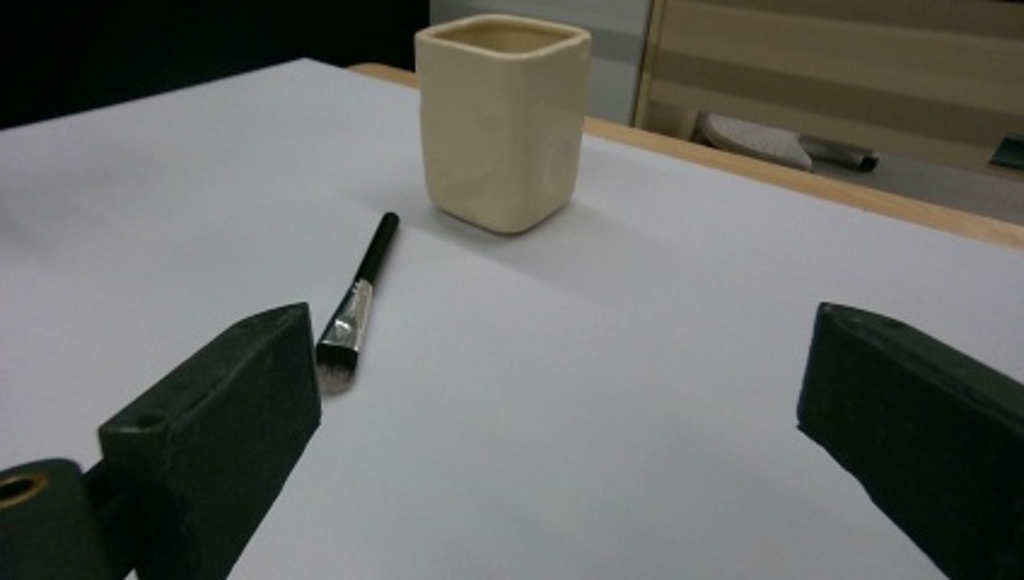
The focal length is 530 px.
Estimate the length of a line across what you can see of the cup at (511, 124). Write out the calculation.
True span ≈ 9.5 cm
Edge pixels: (421, 124), (583, 124)
Span in pixels = 583 - 421 = 162 px
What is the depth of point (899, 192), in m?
1.75
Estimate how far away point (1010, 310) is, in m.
0.28
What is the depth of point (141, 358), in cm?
23.3
